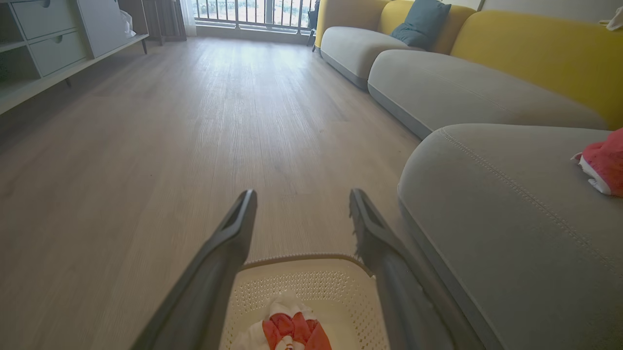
Prompt: distance from camera to the spot at pixel (94, 283)?
Response: About 0.514 metres

Prompt: how far apart the spot at pixel (513, 284) and the spot at pixel (495, 57)
Response: About 1.431 metres

Prompt: distance camera the spot at pixel (149, 122)
Response: About 1.096 metres

Prompt: what is distance of the spot at pixel (169, 169) to the camera
Response: About 0.839 metres

Prompt: Okay, how far behind the spot at pixel (513, 284) does the spot at pixel (495, 57) sit?
Response: About 0.927 metres

Prompt: What distance separates the spot at pixel (515, 30) from the camera?
Response: About 1.206 metres

